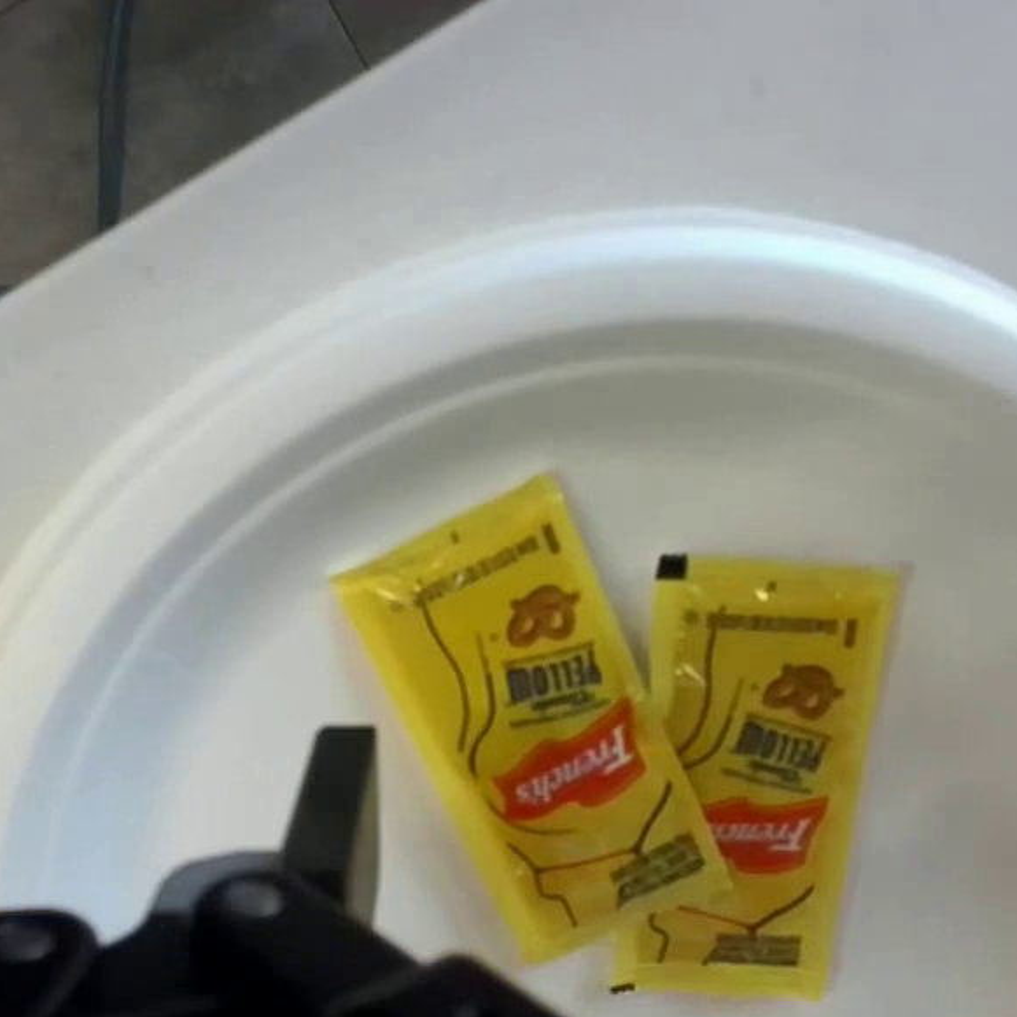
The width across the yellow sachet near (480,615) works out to 3.6 cm.
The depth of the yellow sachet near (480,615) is 19.7 cm.
